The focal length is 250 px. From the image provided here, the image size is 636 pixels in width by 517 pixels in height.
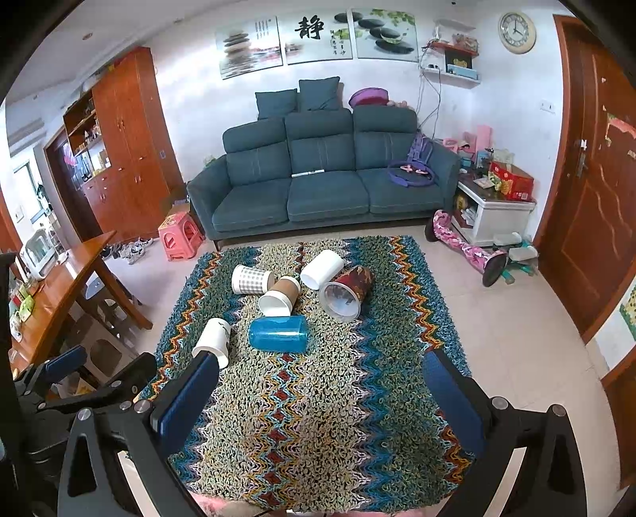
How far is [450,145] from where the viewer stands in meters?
1.651

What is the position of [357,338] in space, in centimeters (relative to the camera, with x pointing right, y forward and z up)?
(6.7, 45.1, -10.9)

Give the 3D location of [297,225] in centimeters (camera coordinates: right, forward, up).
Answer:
(-17.1, 166.0, 38.2)

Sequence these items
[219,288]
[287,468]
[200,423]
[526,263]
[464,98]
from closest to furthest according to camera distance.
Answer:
[287,468] → [200,423] → [219,288] → [526,263] → [464,98]

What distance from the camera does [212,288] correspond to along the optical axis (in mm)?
591

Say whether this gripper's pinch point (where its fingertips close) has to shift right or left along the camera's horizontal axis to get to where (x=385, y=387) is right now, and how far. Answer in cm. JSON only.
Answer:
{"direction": "right", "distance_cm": 10.4}

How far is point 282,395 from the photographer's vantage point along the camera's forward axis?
37.5 centimetres

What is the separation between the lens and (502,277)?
134.2 cm

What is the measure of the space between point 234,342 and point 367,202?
135.2cm

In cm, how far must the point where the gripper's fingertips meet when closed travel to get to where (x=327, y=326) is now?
35.0

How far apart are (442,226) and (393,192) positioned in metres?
0.410

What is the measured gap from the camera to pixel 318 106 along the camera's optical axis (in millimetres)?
1669

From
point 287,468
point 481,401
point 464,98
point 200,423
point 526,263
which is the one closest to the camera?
point 481,401

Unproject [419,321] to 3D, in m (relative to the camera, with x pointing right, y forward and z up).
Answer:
(0.195, 0.459, -0.082)

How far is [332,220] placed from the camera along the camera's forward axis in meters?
1.631

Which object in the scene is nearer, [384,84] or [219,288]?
[219,288]

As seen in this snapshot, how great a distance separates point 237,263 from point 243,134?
65.95 inches

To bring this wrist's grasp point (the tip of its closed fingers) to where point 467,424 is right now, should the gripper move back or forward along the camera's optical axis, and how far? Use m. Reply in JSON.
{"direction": "back", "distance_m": 0.063}

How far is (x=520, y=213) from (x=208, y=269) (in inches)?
77.01

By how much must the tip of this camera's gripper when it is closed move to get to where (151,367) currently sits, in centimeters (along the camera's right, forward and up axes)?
(-11.5, -0.2, -2.1)

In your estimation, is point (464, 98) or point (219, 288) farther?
point (464, 98)

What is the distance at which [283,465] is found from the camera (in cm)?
28.6

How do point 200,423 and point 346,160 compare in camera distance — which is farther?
point 346,160

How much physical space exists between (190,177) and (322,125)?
146.5 cm

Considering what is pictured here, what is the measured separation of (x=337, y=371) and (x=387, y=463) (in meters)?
0.181

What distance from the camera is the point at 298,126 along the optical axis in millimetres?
1728

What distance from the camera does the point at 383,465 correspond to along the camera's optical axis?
0.273 metres
